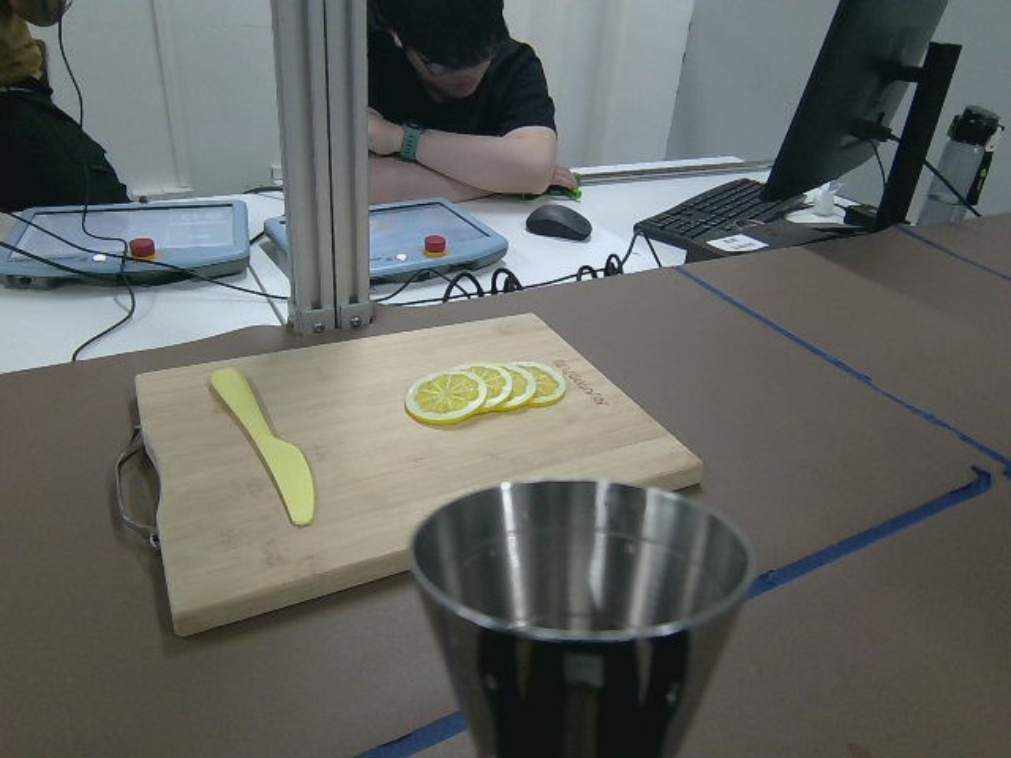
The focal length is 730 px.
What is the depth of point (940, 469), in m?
0.538
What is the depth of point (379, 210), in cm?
113.0
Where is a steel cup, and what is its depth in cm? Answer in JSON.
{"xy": [585, 599], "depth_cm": 15.5}
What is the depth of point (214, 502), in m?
0.417
